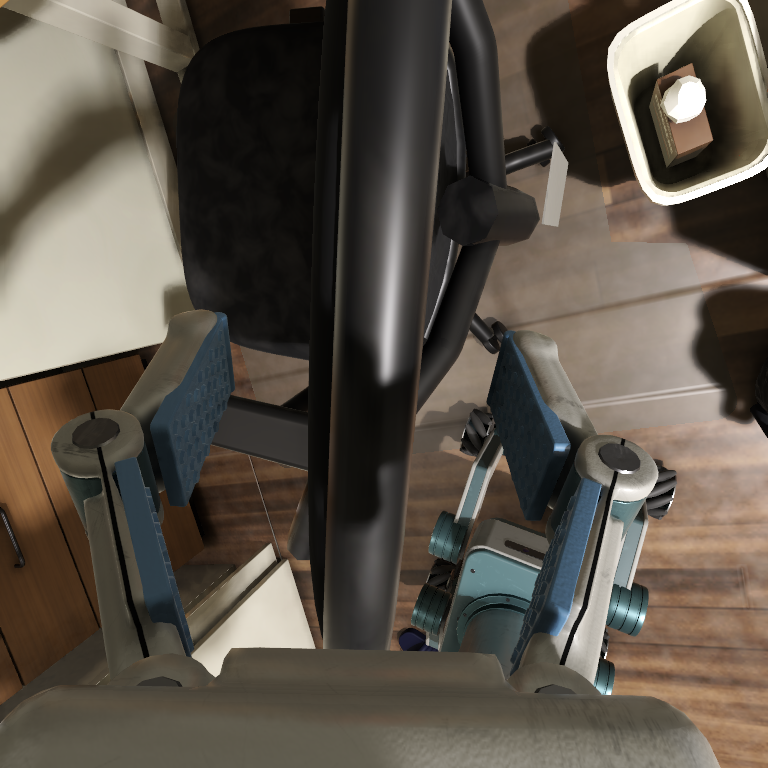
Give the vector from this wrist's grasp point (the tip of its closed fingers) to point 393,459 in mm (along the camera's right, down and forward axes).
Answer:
(8, 22, 5)

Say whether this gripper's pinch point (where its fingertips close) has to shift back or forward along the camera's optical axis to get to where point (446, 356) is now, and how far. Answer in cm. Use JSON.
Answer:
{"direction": "forward", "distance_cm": 32.2}

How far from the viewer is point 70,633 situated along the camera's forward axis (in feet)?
4.196

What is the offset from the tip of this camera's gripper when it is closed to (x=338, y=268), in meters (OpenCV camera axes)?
(-0.007, -0.028, -0.003)

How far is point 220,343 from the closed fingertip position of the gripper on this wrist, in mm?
37

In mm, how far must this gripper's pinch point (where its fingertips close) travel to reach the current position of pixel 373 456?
21

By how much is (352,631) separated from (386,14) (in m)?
0.164

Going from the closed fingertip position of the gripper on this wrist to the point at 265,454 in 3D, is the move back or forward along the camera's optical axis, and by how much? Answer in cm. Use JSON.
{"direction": "forward", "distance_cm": 57.4}

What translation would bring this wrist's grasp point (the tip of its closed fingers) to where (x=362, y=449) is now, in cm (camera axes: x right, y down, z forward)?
(-0.1, 1.9, 0.2)

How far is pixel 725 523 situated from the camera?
1.121 m

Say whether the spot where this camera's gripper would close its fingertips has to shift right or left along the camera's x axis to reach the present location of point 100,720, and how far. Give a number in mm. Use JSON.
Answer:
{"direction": "left", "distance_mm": 21}

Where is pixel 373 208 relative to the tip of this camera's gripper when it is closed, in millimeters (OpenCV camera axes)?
(3, -39, -16)

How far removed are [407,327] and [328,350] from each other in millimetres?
26

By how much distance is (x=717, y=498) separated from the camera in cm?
111.5

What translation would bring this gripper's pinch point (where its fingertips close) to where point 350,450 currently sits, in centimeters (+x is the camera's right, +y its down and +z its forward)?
(-0.4, 2.0, 0.3)

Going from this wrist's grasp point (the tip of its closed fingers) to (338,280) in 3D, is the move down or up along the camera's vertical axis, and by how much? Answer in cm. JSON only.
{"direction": "up", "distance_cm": 2.5}

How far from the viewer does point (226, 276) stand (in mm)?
853

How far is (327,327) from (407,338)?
26mm

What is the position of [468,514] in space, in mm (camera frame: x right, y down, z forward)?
(165, 255, 1019)

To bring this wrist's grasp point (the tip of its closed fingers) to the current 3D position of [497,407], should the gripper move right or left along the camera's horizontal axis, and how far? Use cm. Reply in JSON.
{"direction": "right", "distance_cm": 3.6}
